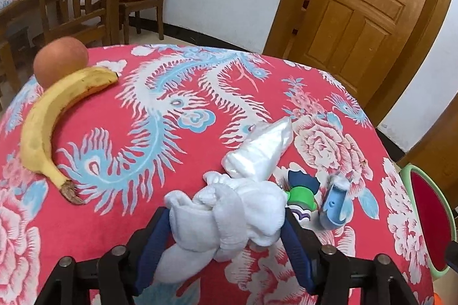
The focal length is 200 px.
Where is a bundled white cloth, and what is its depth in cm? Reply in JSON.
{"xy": [230, 212], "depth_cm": 10.5}
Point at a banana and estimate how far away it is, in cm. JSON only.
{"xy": [85, 81], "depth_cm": 16.1}
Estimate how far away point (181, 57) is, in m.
0.266
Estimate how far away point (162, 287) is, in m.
0.102
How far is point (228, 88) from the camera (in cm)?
23.6
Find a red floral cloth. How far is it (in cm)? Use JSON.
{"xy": [145, 137], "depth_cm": 16.7}
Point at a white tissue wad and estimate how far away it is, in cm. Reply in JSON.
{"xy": [254, 161], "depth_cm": 14.4}
